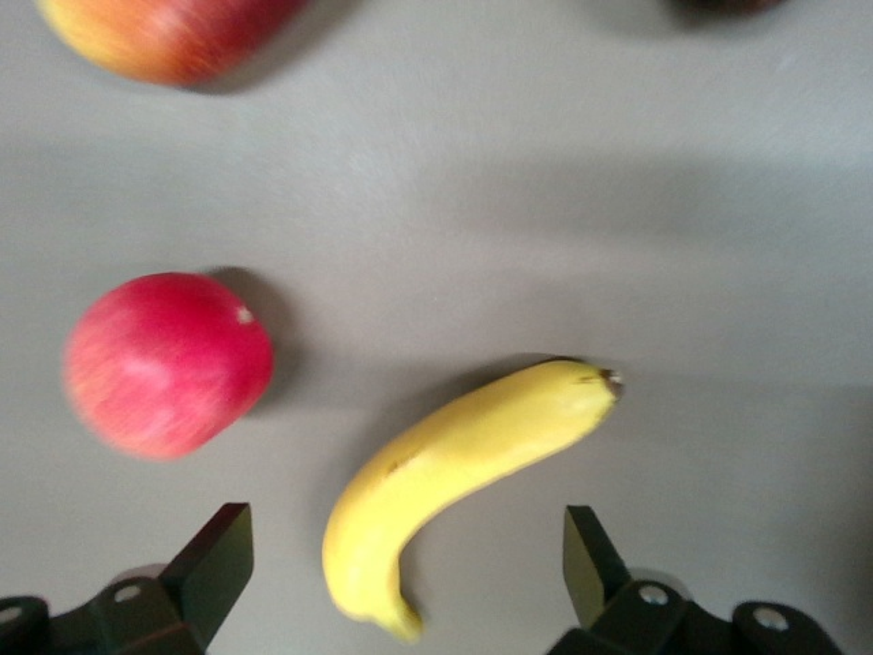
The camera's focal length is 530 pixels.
Query: To switch this shot from landscape to portrait, suppose you rotate it a quarter turn to the right, clockwise. Would the apple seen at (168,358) then sit below or above the banana? Format: JSON
Result: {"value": "above"}
Query: Keeping the banana visible while masking the apple, from which side of the image should a card slide in: left or right? Format: JSON
Result: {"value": "left"}
